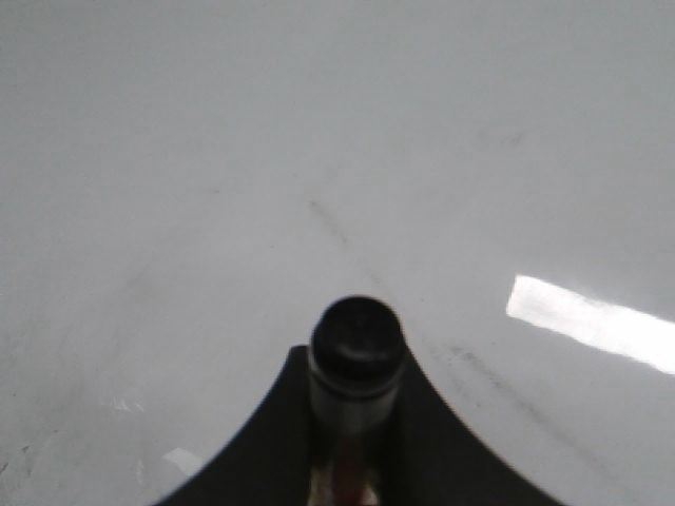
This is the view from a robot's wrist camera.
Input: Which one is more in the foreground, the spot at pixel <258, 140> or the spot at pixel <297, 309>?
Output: the spot at pixel <297, 309>
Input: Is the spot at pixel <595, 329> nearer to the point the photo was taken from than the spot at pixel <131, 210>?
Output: yes
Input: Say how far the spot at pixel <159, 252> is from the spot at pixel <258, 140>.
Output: 81 millimeters
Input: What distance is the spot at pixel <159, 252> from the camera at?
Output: 265 millimeters
